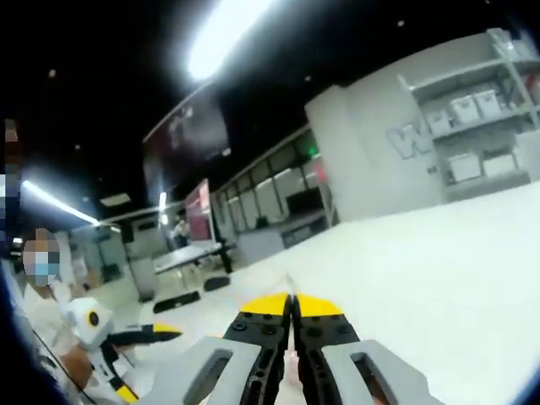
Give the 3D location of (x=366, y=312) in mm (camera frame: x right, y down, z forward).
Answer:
(149, 176, 235)

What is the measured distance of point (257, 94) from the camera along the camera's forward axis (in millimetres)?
2618

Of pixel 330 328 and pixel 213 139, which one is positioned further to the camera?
pixel 213 139

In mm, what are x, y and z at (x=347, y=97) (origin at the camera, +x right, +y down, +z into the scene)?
(1179, -1672, 2467)

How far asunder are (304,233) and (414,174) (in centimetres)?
171.8

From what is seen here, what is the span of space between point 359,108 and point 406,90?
3.493 feet

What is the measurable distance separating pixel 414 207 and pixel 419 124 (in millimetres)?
1147

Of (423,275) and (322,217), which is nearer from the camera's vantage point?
(423,275)

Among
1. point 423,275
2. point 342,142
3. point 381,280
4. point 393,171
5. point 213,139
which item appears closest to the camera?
point 423,275

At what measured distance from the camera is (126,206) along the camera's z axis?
4123 millimetres

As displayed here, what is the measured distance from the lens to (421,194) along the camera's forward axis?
6.216 ft

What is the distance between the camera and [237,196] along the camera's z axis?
5746mm

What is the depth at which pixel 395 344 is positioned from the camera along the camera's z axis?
0.140 metres

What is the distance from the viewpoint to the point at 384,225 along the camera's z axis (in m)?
0.723

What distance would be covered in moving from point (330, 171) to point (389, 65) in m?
2.000

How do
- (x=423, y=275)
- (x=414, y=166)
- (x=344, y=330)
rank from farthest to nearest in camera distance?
(x=414, y=166) > (x=423, y=275) > (x=344, y=330)

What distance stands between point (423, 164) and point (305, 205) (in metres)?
2.120

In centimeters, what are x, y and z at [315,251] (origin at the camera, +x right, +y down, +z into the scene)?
(17.5, 19.1, 70.5)

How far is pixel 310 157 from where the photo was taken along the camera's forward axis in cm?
375.9

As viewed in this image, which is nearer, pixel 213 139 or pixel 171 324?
pixel 171 324

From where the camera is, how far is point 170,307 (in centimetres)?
44.0

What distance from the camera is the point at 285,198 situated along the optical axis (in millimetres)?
4386

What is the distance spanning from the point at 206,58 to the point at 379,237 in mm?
1979
